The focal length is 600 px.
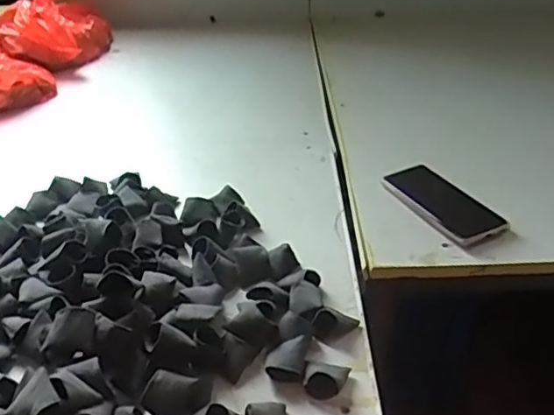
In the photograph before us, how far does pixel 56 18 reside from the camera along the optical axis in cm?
114.0

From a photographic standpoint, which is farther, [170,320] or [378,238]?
[378,238]

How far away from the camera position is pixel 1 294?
2.030 feet

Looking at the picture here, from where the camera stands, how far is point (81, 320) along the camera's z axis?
54.8 centimetres

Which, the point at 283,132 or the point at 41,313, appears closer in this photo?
the point at 41,313

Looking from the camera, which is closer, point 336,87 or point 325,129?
point 325,129

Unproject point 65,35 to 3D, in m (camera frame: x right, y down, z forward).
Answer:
(-0.397, -0.323, 1.127)

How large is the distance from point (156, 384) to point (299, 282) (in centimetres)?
17.7

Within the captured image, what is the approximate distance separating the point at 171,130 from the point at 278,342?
1.571 ft

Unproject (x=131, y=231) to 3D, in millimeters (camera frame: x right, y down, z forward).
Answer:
(-169, 28, 710)

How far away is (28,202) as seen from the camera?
779 mm

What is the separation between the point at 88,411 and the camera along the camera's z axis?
1.595 feet

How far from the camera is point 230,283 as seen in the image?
663 millimetres

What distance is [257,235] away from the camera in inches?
28.87

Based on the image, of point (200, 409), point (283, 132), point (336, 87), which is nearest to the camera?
point (200, 409)

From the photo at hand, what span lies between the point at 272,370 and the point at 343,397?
67 mm

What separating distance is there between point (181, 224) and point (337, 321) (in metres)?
0.23

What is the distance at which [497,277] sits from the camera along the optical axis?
0.69 metres

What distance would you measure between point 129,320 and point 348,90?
2.328 feet

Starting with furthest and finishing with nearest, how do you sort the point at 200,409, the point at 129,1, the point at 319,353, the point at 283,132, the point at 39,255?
the point at 129,1, the point at 283,132, the point at 39,255, the point at 319,353, the point at 200,409

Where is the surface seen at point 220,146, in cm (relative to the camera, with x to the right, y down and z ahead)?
(-8.6, -9.3, 91.7)

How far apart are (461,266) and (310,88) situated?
0.45m

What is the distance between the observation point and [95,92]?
1.06m
